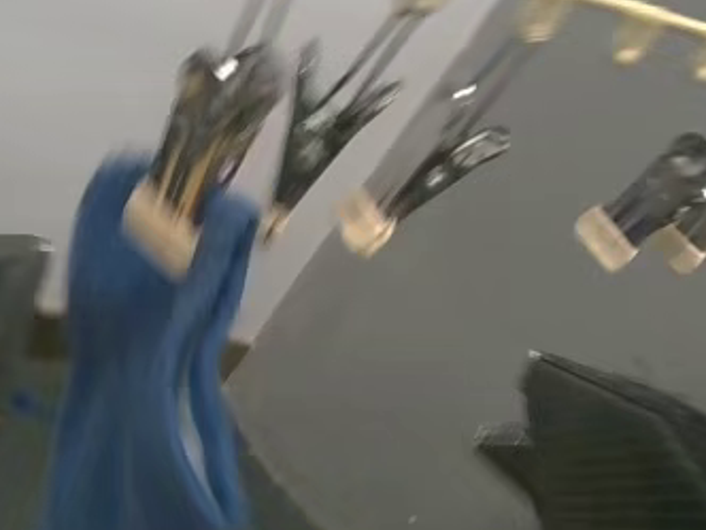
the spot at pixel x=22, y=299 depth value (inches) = 3.3
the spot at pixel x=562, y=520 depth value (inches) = 3.7
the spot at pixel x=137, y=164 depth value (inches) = 6.9
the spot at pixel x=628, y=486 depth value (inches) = 3.4
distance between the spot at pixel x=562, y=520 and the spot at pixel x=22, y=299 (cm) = 6.4
